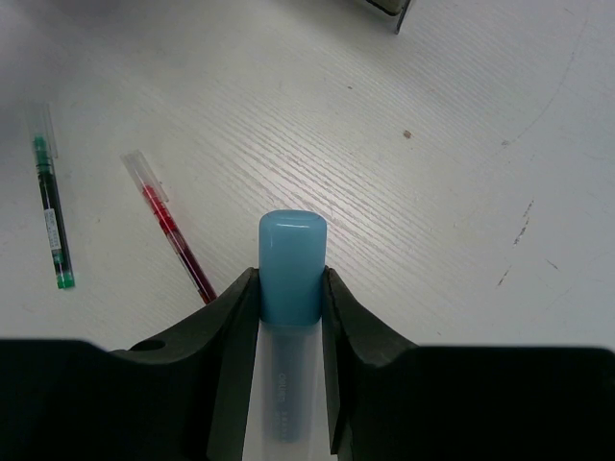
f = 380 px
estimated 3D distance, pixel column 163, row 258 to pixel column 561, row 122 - 32 cm
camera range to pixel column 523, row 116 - 28 cm
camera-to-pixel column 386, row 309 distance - 27 cm
